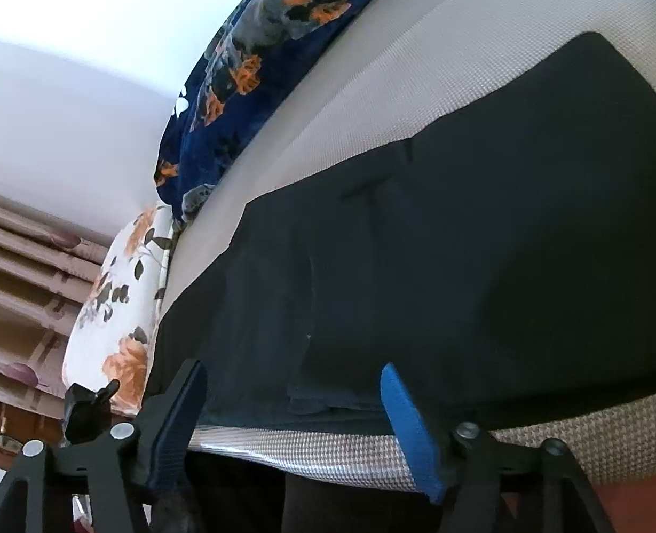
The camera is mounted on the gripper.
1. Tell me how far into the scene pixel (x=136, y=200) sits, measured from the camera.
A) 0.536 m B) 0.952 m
B
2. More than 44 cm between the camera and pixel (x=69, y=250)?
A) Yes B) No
A
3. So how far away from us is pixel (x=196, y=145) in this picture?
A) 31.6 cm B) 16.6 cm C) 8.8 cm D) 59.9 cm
D
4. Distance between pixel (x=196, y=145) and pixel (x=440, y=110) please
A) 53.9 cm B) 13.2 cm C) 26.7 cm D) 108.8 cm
A
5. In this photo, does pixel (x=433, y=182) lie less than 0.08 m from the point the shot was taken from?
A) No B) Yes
A
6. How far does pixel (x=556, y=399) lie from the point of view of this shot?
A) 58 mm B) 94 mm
B
